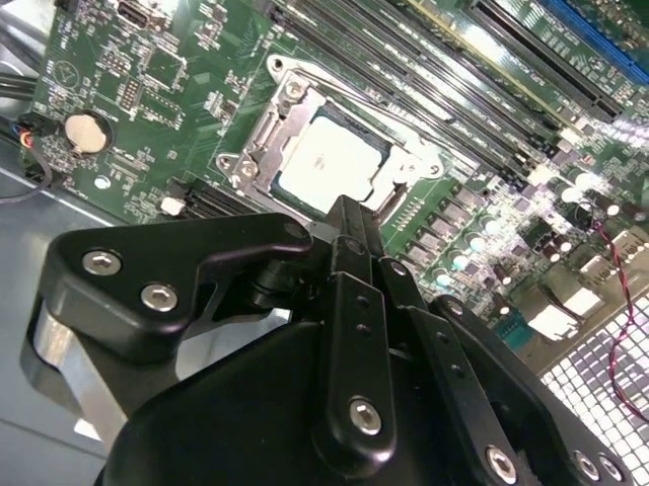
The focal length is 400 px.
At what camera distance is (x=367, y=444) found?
0.199ft

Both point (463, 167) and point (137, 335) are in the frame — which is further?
point (463, 167)

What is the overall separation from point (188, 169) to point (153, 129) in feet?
0.086

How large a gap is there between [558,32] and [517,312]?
0.521ft

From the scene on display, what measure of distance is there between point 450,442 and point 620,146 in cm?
20.4

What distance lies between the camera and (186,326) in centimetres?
7.2

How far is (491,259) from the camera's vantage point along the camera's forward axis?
23.8 centimetres

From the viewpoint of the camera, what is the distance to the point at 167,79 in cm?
19.4

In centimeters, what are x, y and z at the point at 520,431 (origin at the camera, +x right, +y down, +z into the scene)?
(4.7, 4.5, 9.4)

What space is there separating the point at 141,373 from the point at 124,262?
0.021m

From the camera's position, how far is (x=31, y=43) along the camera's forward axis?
0.202 metres

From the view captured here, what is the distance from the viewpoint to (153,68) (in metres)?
0.192

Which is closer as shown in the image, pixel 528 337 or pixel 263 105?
pixel 263 105

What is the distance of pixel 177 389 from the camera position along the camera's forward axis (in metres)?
0.064

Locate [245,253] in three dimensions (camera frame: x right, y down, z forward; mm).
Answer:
(-19, 3, 98)

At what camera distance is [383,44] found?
0.598 ft

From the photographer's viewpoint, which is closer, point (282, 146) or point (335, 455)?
point (335, 455)
